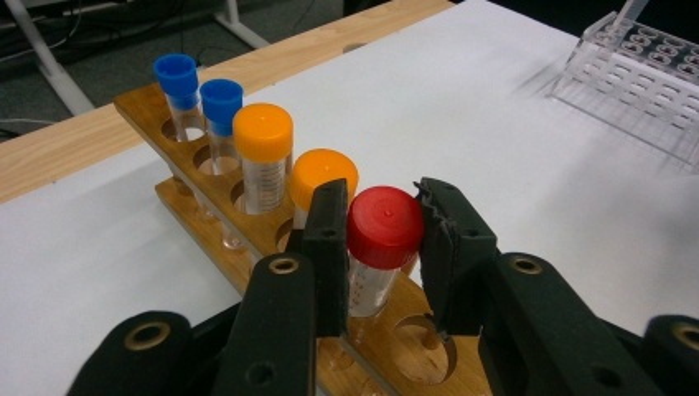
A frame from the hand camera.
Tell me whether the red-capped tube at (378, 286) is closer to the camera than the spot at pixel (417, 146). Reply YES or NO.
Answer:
YES
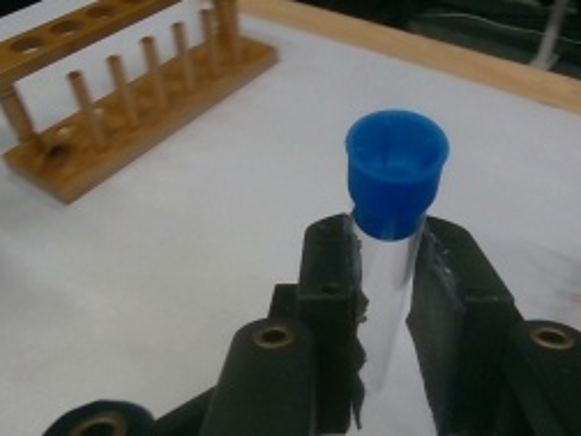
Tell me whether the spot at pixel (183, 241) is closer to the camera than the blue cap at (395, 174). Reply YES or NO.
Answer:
NO
